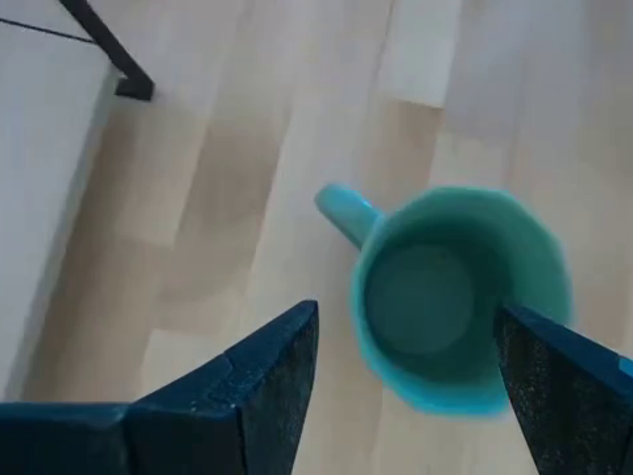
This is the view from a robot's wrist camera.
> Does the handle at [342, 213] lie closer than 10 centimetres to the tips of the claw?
yes
